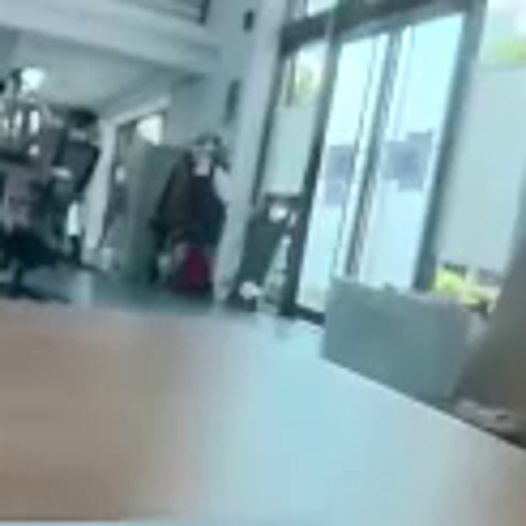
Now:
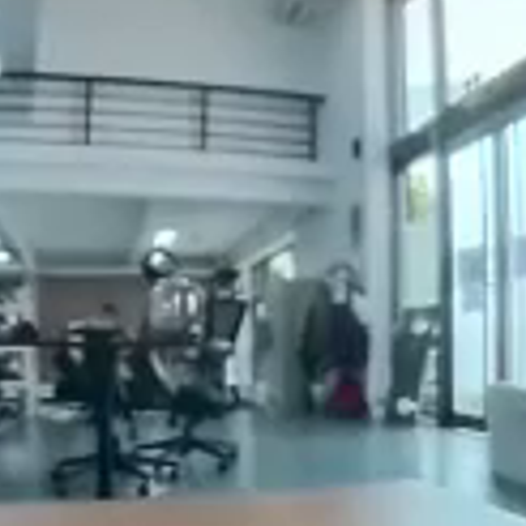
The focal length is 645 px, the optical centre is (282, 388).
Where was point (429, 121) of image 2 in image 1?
[328, 9]
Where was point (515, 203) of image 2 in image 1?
[396, 107]
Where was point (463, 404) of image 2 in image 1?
[306, 296]
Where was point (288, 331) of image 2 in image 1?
[144, 197]
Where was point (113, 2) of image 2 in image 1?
out of view
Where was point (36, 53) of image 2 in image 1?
out of view
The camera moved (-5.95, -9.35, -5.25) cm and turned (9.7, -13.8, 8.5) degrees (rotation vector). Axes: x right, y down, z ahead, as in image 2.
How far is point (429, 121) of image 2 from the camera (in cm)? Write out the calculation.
In image 1: (328, 9)
Lens distortion: too large to triangulate
Depth by eye ≈ 477.8 cm
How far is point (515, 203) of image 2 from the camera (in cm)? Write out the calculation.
In image 1: (396, 107)
Lens distortion: too large to triangulate
Depth by eye ≈ 410.2 cm
